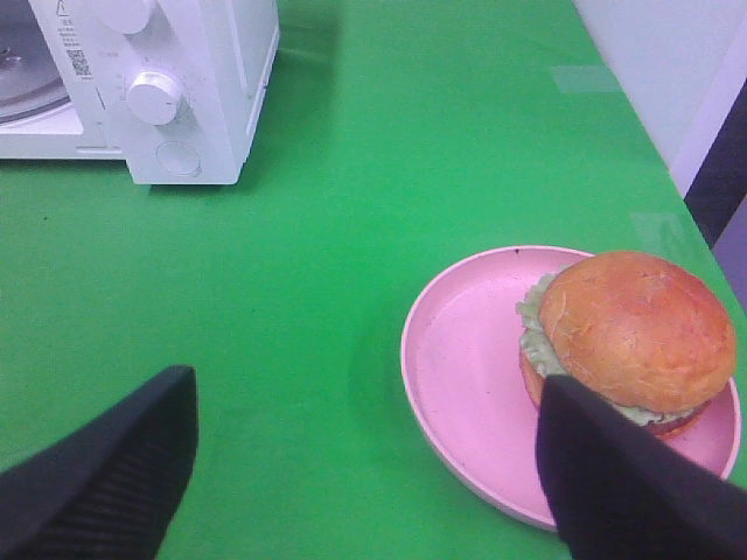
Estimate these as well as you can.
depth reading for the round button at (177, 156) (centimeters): 49.3
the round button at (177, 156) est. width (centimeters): 3.5
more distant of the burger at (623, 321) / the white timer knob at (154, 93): white timer knob
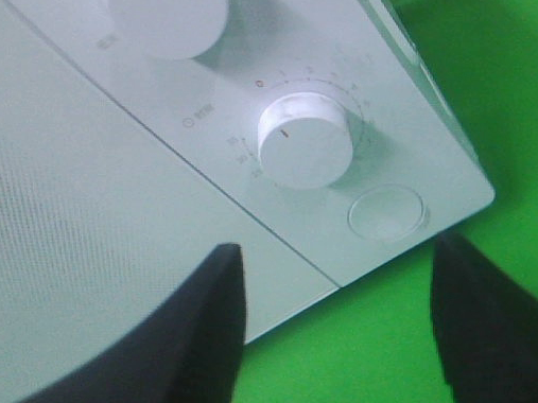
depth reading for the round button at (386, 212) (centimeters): 24.1
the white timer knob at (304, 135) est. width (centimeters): 3.5
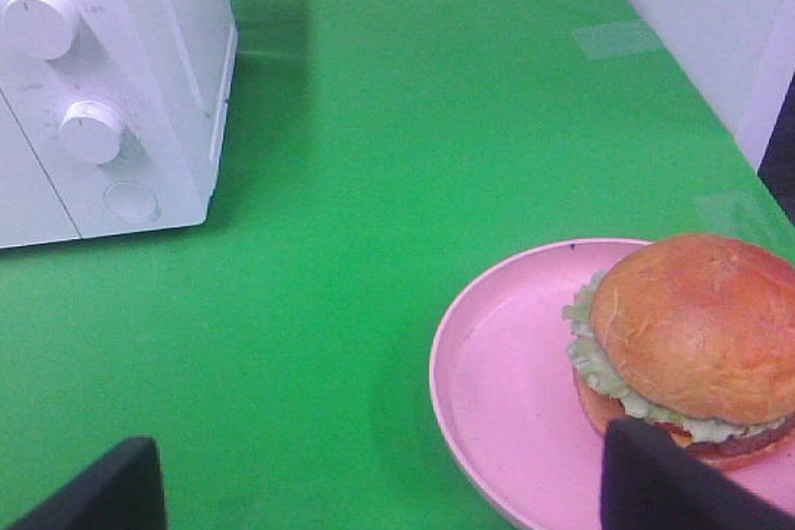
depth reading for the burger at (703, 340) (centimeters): 30.2
